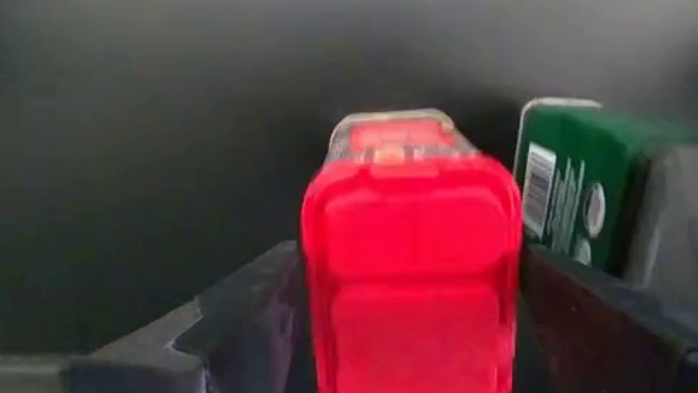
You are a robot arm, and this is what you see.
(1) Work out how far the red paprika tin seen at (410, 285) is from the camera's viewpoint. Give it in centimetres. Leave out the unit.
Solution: 9.1
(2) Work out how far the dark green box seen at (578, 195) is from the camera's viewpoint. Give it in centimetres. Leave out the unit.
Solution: 12.4
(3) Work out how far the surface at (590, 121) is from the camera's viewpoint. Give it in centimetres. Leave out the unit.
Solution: 12.7
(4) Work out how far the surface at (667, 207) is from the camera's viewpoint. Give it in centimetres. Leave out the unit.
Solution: 9.6
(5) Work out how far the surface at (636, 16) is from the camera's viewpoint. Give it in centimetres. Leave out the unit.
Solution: 15.6
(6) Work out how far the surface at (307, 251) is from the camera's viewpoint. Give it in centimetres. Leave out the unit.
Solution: 9.3
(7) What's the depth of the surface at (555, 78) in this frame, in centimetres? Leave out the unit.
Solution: 16.4
